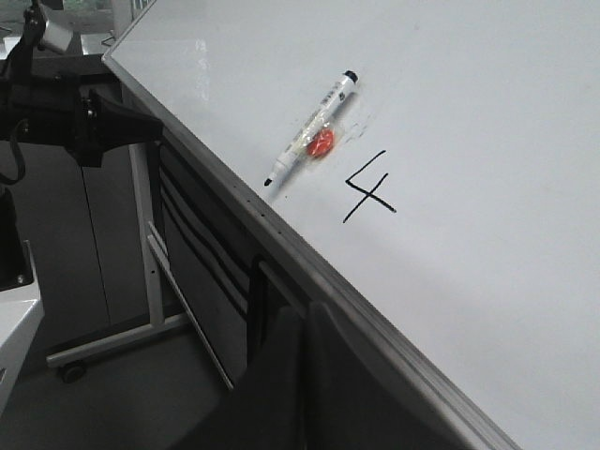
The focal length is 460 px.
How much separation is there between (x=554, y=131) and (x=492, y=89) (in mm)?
62

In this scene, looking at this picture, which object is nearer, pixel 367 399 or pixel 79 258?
pixel 367 399

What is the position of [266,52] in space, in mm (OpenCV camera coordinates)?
(-45, -198, 559)

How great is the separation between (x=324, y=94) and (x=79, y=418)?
1139mm

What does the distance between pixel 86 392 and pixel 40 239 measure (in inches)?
18.17

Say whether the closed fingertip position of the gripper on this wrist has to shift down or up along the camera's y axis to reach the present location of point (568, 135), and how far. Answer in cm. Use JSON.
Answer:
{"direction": "up", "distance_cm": 8.3}

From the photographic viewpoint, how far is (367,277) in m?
0.33

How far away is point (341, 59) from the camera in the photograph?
0.47 m

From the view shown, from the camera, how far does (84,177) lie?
1.05m

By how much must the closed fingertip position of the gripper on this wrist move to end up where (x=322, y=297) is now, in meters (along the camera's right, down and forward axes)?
(0.014, 0.030, 0.228)

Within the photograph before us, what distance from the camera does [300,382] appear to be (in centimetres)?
8.5

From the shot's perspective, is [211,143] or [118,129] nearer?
[118,129]

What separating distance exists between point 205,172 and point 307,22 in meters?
0.21

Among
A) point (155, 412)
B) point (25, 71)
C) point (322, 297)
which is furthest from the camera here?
point (155, 412)

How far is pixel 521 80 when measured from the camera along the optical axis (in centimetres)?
33.3

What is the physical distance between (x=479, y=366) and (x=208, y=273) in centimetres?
50.4

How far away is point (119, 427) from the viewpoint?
1173 millimetres

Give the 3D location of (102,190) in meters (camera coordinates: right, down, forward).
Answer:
(-0.472, -0.058, 1.084)

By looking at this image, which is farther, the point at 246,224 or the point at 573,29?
the point at 246,224

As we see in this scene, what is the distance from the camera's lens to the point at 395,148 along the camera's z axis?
14.64 inches

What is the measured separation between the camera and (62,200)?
1043 mm

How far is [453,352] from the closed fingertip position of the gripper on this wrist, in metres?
0.19

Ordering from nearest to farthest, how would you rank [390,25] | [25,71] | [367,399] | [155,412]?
[367,399]
[25,71]
[390,25]
[155,412]

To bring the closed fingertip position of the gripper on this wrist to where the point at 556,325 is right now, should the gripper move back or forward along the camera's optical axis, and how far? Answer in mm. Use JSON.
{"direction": "forward", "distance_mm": 133}

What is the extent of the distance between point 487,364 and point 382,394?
0.21 m

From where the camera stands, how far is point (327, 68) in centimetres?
47.2

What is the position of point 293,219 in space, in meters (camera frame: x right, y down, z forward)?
(-0.009, 0.004, 0.400)
